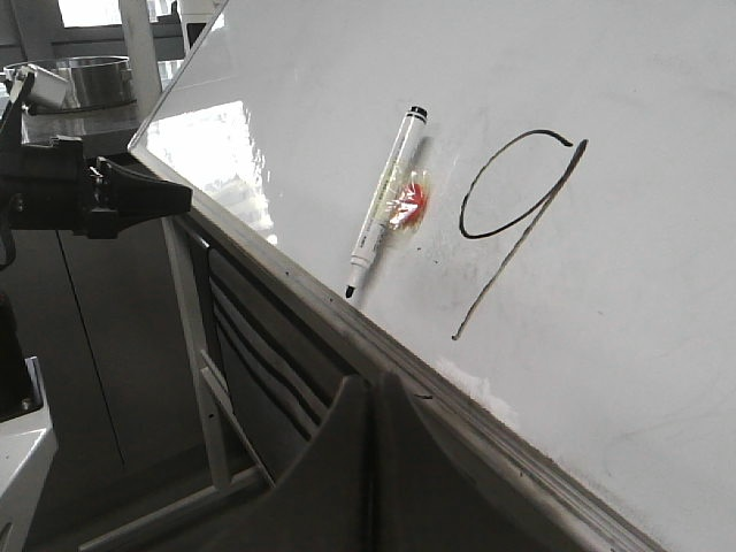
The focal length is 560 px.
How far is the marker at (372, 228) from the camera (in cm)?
37.3
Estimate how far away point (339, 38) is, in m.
0.547
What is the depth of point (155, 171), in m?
0.734
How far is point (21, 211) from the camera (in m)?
0.397
